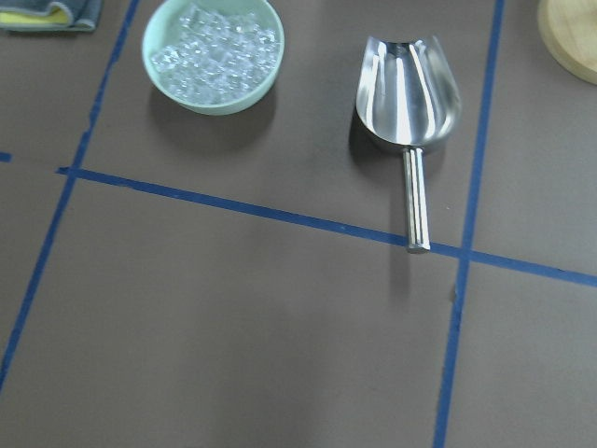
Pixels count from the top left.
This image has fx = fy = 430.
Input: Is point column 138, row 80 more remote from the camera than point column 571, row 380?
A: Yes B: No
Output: A
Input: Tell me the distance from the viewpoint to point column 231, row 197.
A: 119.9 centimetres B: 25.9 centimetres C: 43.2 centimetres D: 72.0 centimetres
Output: C
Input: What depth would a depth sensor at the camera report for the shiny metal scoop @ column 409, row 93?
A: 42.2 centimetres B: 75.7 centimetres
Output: A
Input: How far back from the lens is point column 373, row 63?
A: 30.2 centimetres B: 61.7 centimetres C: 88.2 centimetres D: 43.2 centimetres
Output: D
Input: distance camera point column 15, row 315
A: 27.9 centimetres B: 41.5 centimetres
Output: B
